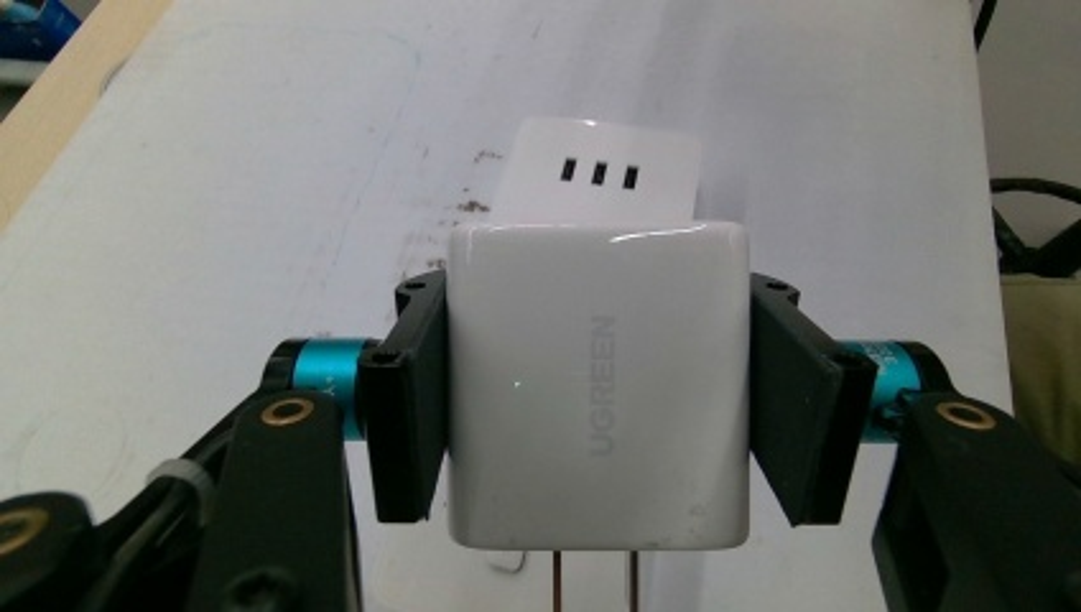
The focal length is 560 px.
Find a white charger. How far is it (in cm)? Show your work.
Position in the image: (597, 284)
Edges: (452, 335), (748, 335)
Span in pixels = 748 − 452 = 296 px
Real span ≈ 5.0 cm
Distance from the camera = focal length × real span ÷ span in pixels = 560 × 5.0 ÷ 296 = 9.5 cm
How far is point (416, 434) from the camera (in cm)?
7.8
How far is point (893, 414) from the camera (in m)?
0.079
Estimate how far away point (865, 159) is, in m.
0.268
